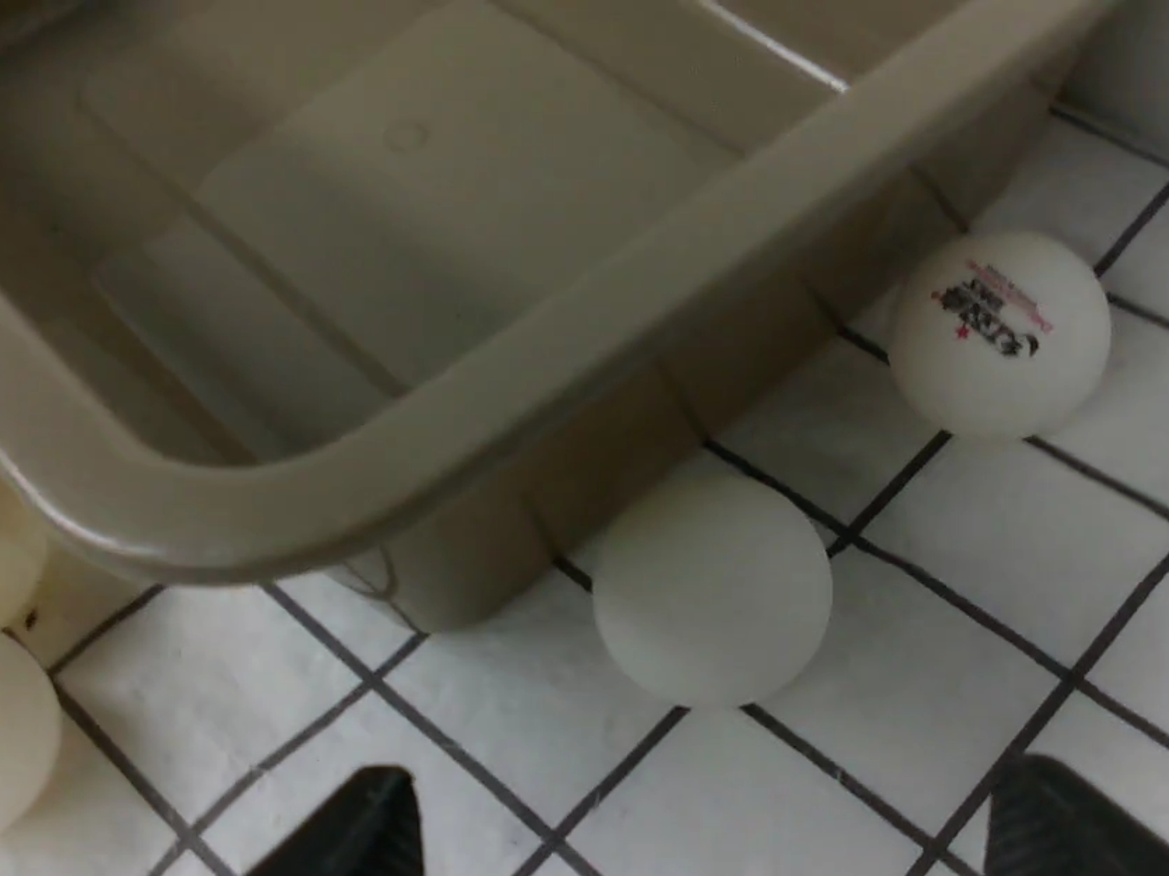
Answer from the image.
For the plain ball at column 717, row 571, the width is 4 cm.
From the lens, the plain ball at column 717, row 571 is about 22 cm away.
